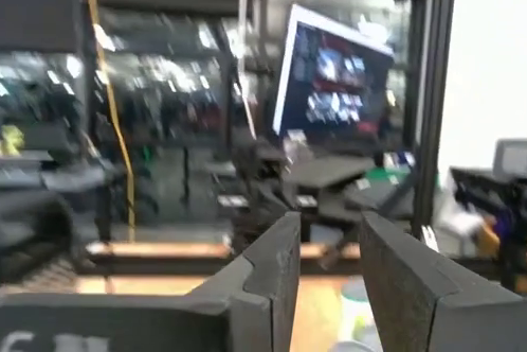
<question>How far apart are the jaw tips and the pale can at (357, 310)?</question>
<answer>That's about 0.432m.</answer>
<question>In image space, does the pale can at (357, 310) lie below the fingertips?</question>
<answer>Yes.</answer>
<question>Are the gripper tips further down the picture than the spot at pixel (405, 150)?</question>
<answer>Yes.</answer>
